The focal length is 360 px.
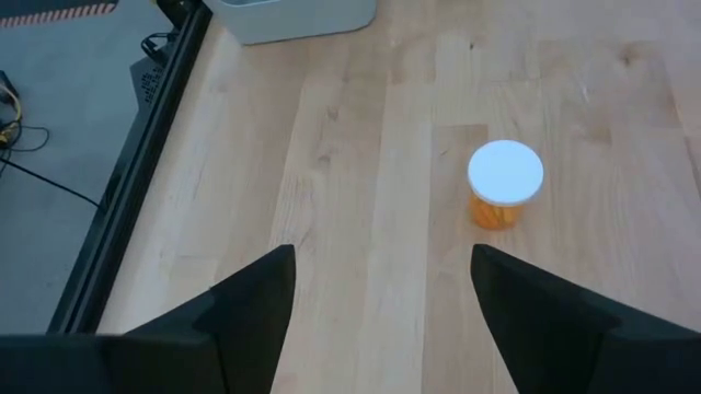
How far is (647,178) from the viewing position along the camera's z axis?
0.260 metres

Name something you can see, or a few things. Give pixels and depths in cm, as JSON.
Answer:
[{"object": "white cap", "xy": [504, 187], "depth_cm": 21.9}]

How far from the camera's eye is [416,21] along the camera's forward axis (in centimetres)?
37.9

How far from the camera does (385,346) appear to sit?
260mm

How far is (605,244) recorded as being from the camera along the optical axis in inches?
9.84

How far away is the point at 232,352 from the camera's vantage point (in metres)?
0.065

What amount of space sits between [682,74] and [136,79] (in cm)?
106.9

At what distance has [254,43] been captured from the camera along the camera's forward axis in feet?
1.395

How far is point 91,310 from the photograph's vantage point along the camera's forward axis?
12.77 inches

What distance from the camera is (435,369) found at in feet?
0.807

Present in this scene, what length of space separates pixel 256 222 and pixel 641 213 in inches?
12.08

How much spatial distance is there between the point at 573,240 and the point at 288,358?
23.1cm

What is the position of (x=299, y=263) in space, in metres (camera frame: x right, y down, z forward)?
(-0.046, 0.054, 0.303)

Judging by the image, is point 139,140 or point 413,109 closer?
point 413,109

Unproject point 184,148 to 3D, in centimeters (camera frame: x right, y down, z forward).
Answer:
(-18.7, -5.8, 39.2)

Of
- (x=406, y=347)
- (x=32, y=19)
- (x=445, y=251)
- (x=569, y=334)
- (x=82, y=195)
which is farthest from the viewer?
(x=32, y=19)

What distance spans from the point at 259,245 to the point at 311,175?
8.0 cm

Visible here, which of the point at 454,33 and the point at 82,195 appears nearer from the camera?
the point at 454,33
